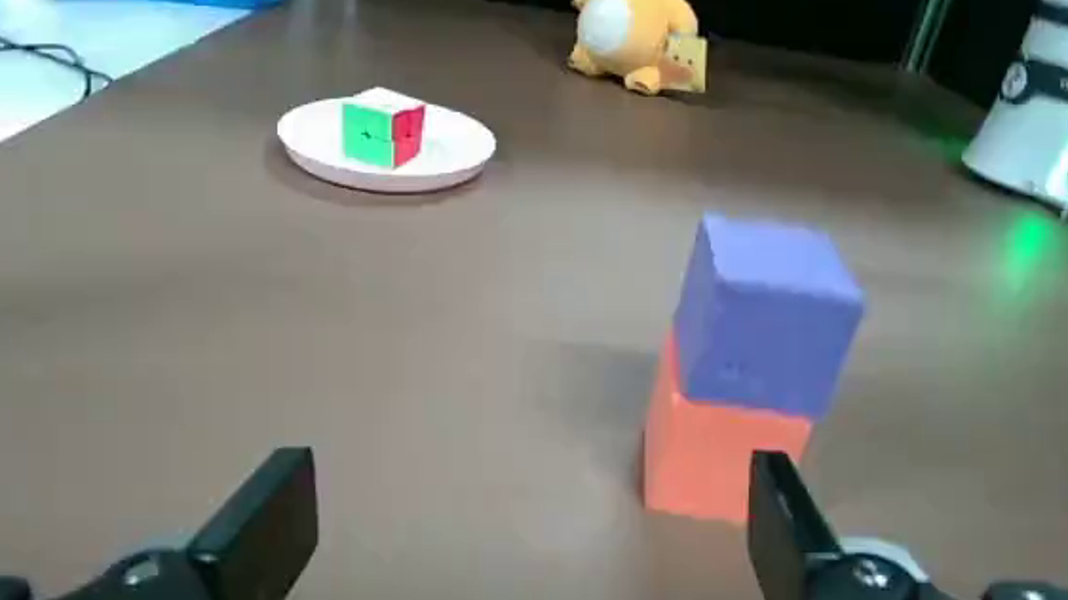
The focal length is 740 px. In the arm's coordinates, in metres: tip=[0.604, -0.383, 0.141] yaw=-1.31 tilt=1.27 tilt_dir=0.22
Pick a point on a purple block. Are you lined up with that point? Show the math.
Purple block: at (762, 314)
Where the gripper would land if lowered straight down: below the picture
Gap right in the picture: about 0.083 m
Gap up in the picture: about 0.126 m
Picture right, in the arm's axes = (cos(yaw), sin(yaw)) = (cos(-1.31), sin(-1.31)) = (0.258, -0.966)
Picture up, in the arm's axes = (-sin(yaw), cos(yaw)) = (0.966, 0.258)
Move = gap right * picture right + gap up * picture up = 0.083 * (0.258, -0.966) + 0.126 * (0.966, 0.258) = (0.143, -0.048) m
New position = tip + move = (0.604, -0.383) + (0.143, -0.048) = (0.747, -0.431) m
Length of the move = sqrt(0.143^2 + (-0.048)^2) = 0.151 m
Lined up (within 0.02 m)? 0.151 >= 0.02, so no
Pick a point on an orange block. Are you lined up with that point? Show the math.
Orange block: at (711, 462)
Where the gripper would land if lowered straight down: below the picture
Gap right in the picture: about 0.079 m
Gap up in the picture: about 0.127 m
Picture right, in the arm's axes = (cos(yaw), sin(yaw)) = (cos(-1.31), sin(-1.31)) = (0.258, -0.966)
Picture up, in the arm's axes = (-sin(yaw), cos(yaw)) = (0.966, 0.258)
Move = gap right * picture right + gap up * picture up = 0.079 * (0.258, -0.966) + 0.127 * (0.966, 0.258) = (0.143, -0.044) m
New position = tip + move = (0.604, -0.383) + (0.143, -0.044) = (0.747, -0.427) m
Length of the move = sqrt(0.143^2 + (-0.044)^2) = 0.150 m
Lined up (within 0.02 m)? 0.150 >= 0.02, so no
